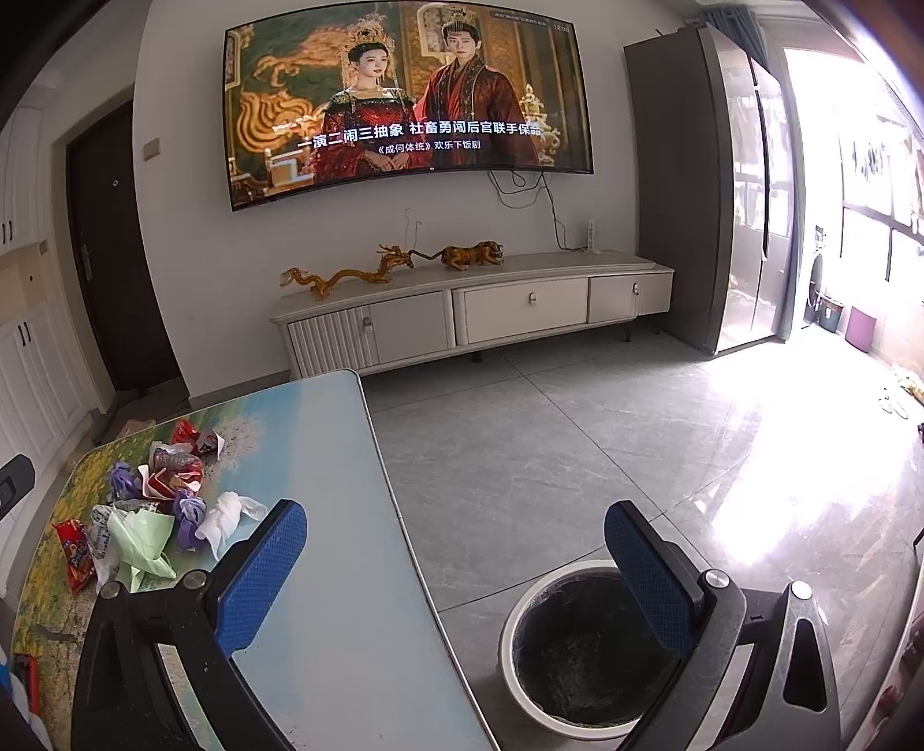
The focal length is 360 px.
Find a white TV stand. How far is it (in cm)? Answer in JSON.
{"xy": [434, 311], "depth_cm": 124.3}
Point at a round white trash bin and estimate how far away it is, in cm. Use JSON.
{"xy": [582, 661], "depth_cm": 45.0}
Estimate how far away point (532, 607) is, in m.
0.384
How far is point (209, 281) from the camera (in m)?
1.131
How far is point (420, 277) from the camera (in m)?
1.256
